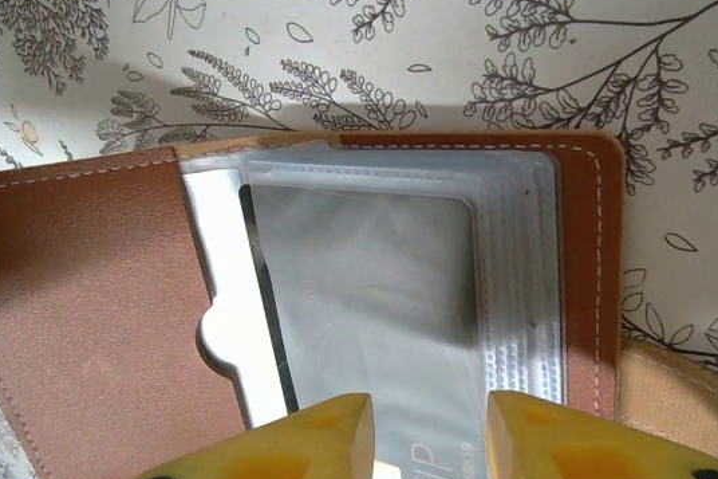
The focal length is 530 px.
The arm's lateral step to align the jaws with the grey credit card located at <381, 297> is 1.0 centimetres to the left.
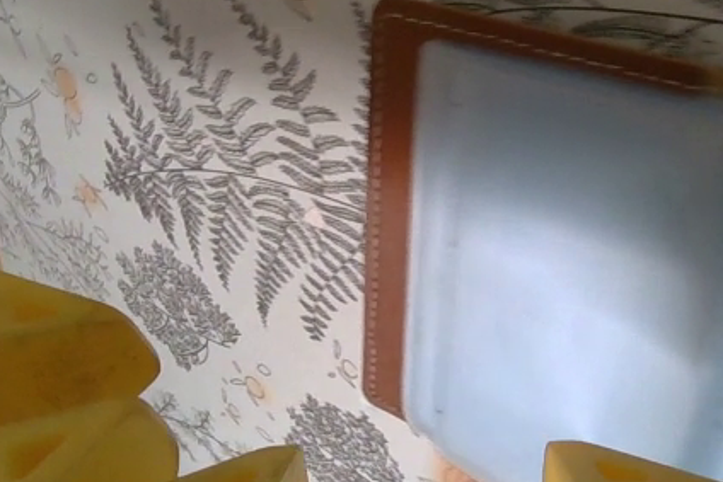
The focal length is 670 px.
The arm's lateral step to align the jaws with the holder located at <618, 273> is 3.2 centimetres to the right.
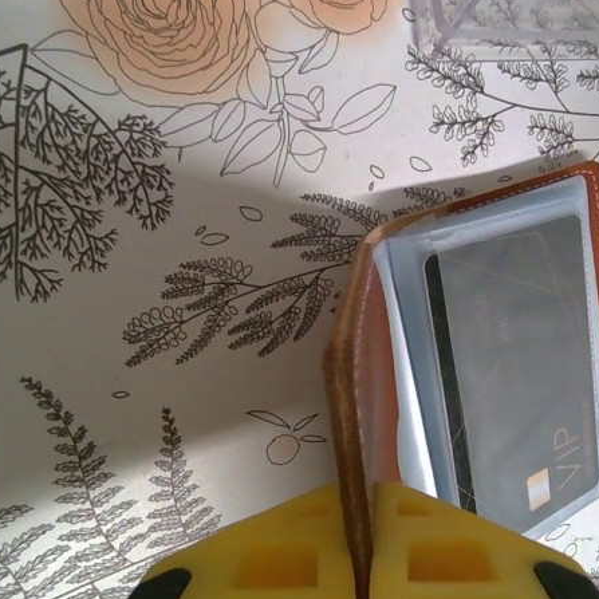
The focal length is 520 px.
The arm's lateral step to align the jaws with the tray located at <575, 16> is 6.4 centimetres to the right.
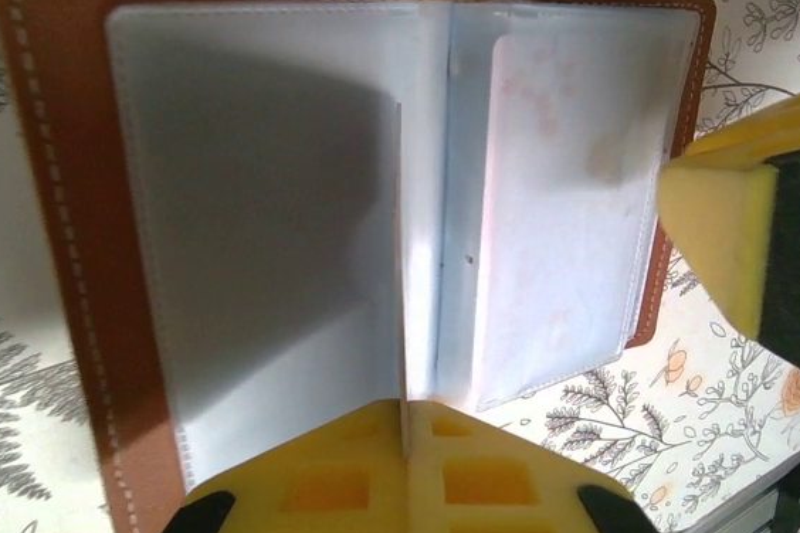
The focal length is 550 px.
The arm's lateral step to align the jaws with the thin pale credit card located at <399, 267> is 0.1 centimetres to the left.
